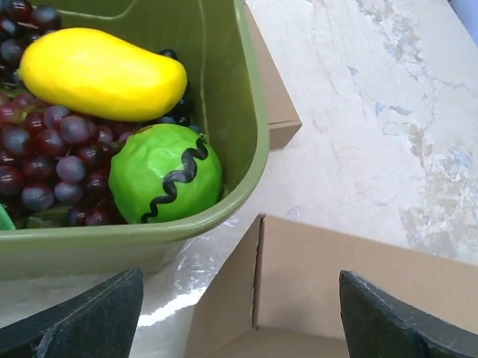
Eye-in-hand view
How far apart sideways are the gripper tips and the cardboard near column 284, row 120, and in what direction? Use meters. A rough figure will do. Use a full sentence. The left-right offset of the cardboard near column 284, row 120 with respect to the end effector is 0.04 m right.
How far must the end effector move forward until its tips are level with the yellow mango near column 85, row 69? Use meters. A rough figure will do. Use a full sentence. The approach depth from the fingertips to the yellow mango near column 85, row 69 is about 0.18 m.
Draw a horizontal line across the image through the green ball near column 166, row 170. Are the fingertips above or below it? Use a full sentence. In the image, the fingertips are below the green ball near column 166, row 170.
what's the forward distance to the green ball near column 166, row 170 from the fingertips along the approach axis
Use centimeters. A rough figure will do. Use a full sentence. In the pointing direction, the distance still to close between the jaws and the green ball near column 166, row 170 is 10 cm.
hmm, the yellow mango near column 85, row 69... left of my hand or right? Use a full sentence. For alignment with the yellow mango near column 85, row 69, the direction of travel is left.
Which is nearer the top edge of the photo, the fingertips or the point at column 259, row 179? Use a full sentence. The point at column 259, row 179 is nearer the top of the photo than the fingertips.
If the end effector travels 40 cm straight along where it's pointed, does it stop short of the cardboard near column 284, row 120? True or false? false
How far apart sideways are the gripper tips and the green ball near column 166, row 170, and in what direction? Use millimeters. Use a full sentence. The TCP must translate sideways to align with the green ball near column 166, row 170, by 51 mm left.
